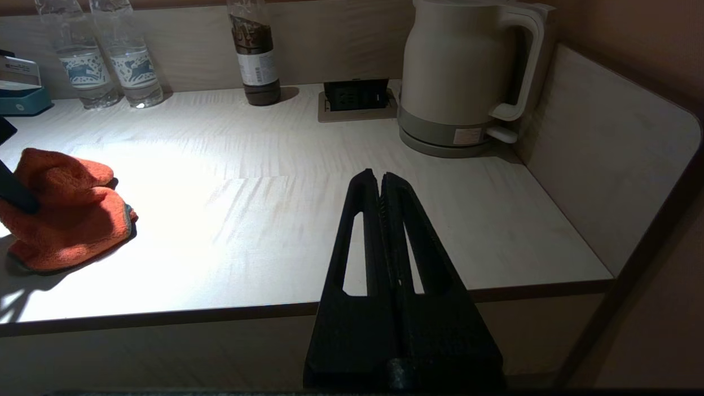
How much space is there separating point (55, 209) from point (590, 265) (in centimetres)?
53.7

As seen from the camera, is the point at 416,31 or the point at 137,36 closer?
the point at 416,31

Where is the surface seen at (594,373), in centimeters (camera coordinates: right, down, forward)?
(26.3, 19.0, 39.0)

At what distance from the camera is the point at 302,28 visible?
2.189 ft

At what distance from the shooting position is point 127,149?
0.553 meters

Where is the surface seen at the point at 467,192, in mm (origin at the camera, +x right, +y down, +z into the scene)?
(139, -7, 438)

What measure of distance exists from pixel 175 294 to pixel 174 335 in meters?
0.039

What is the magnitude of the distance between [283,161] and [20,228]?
0.284 m

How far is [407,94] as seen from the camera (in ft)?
1.645

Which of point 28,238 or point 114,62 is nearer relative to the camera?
point 28,238

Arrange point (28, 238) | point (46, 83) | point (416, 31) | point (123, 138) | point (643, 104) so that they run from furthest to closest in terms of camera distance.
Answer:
point (46, 83), point (123, 138), point (416, 31), point (28, 238), point (643, 104)

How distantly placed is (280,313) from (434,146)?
0.295 m

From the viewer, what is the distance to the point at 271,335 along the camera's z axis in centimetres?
34.3

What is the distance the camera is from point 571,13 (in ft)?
1.275

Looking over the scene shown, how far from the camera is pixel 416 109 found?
1.599 ft

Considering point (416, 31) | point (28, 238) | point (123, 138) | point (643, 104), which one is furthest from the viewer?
point (123, 138)

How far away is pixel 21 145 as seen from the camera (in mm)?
576

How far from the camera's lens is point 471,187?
0.444 metres

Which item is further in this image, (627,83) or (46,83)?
(46,83)

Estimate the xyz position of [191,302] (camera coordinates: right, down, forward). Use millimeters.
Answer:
(-143, 94, 326)

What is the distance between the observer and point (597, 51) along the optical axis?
1.159ft

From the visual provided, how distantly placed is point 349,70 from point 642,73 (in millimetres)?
503

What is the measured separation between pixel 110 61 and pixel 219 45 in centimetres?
20.1
